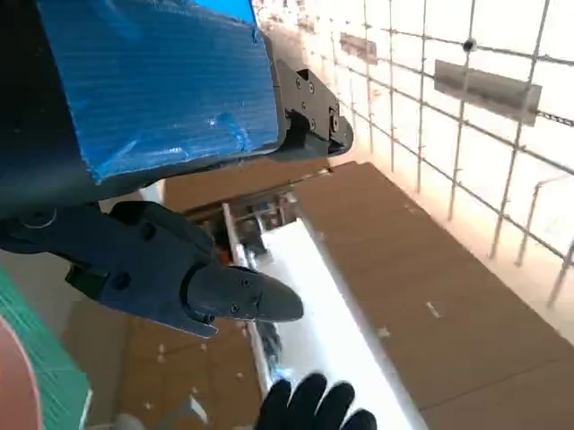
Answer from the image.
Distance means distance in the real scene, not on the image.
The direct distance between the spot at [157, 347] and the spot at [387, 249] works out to 1.64 metres.
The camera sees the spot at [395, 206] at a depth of 2.84 metres.
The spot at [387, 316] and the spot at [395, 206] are 1.07 metres apart.
